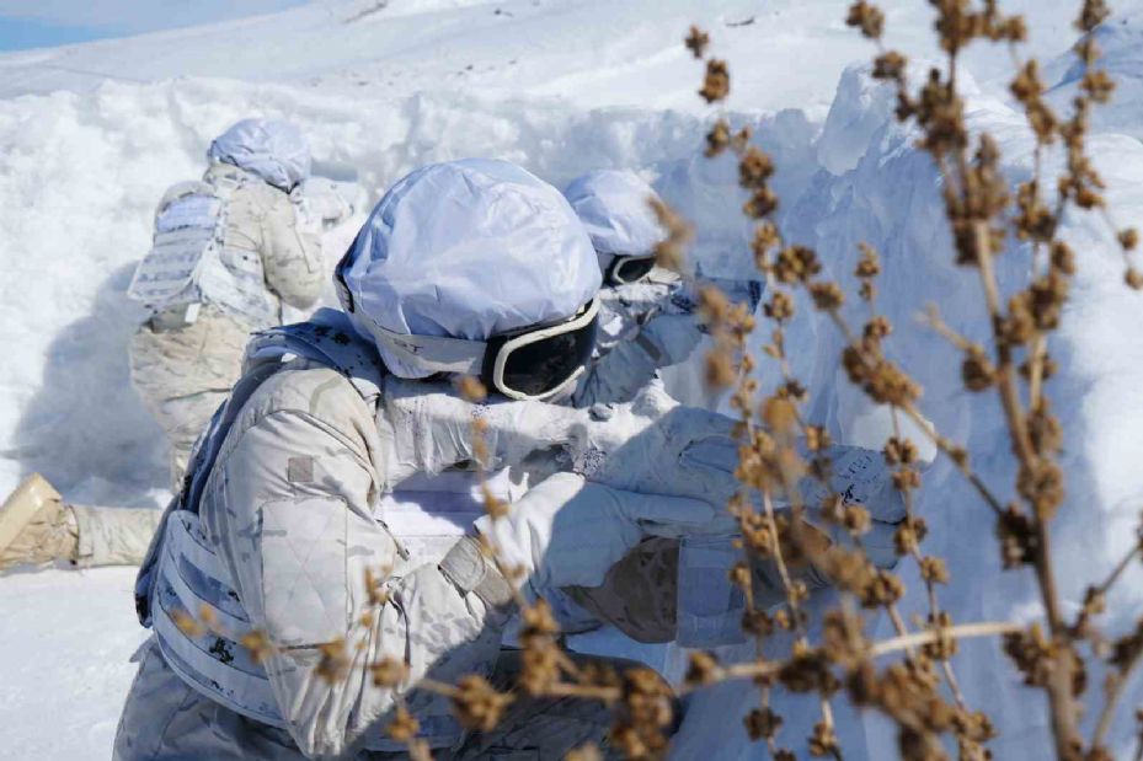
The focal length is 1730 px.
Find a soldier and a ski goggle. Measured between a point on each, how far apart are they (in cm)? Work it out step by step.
Soldier: pixel (220, 274), depth ≈ 404.3 cm
Ski goggle: pixel (506, 355), depth ≈ 216.9 cm
Gap across the image ≈ 76.8 cm
Depth gap = 404.3 − 216.9 = 187.4 cm
Total distance = √(gap across the image² + depth gap²) = √(76.8² + 187.4²) = 202.5 cm
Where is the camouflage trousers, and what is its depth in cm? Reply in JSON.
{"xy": [187, 375], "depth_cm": 404.9}
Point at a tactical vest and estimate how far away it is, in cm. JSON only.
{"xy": [206, 575], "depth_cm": 213.7}
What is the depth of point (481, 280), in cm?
211.3
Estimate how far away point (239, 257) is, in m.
4.096
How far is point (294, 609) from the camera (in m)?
1.981
